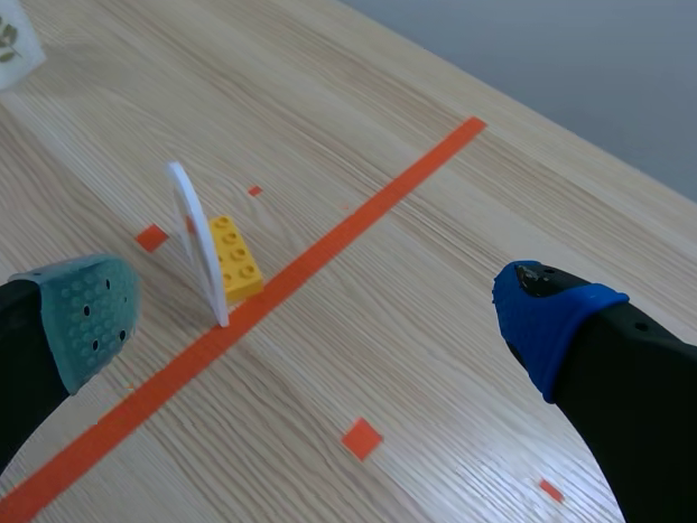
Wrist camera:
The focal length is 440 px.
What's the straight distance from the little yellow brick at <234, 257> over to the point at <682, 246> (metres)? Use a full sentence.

Measured in 3D, the distance from the little yellow brick at <234, 257> to the point at <682, 246> is 0.389 meters.

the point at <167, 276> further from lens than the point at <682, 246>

No

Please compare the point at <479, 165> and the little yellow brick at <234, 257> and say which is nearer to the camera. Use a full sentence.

Of the point at <479, 165> and the little yellow brick at <234, 257>, nearest the camera position is the little yellow brick at <234, 257>.

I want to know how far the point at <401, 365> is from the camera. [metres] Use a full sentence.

Along the camera's viewing axis, the point at <401, 365> is 0.301 meters out.

